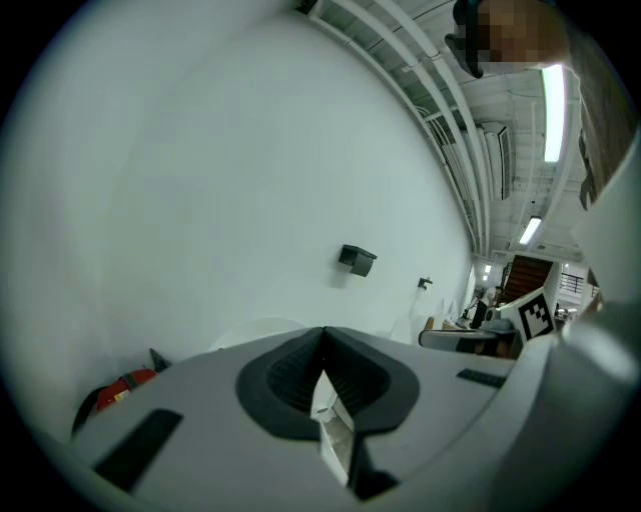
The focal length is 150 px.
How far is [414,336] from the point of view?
145.8 cm

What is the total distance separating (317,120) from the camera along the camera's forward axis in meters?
0.605

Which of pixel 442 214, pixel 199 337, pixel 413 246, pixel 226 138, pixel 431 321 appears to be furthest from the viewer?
pixel 431 321

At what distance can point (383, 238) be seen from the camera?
0.954m

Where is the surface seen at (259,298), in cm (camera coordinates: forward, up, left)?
(60.7, -18.8, 25.3)

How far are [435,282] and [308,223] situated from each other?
6.295 ft

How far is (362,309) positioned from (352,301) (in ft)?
0.437

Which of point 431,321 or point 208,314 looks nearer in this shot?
point 208,314

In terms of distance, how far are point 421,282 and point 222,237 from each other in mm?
1671

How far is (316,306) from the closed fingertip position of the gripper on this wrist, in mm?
688

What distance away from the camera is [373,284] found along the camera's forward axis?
96.9cm

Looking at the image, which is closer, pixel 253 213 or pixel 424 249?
pixel 253 213

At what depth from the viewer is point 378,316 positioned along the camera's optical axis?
1070 millimetres

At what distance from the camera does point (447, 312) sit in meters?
2.466

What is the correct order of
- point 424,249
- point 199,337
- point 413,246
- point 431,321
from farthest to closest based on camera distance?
point 431,321 > point 424,249 > point 413,246 > point 199,337

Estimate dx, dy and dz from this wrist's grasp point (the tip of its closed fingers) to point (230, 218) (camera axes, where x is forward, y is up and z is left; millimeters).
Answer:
(399, 189, 337)

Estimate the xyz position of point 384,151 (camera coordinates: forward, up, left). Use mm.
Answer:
(860, 700, -438)

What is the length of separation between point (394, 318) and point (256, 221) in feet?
4.341

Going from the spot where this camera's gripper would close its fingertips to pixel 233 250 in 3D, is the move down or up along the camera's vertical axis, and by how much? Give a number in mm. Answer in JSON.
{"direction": "up", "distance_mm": 69}

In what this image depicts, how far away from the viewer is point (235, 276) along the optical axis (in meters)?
0.547

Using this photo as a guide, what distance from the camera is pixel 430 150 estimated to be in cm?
123.9

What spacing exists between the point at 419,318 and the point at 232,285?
1.974 meters

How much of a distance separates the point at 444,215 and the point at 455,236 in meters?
0.782

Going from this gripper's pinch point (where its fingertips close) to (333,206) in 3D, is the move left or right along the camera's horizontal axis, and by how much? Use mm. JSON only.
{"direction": "right", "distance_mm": 60}

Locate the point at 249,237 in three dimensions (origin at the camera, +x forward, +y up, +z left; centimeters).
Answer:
(55.6, 6.7, 26.9)

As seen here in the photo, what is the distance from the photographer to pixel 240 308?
570mm

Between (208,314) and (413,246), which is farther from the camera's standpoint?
(413,246)
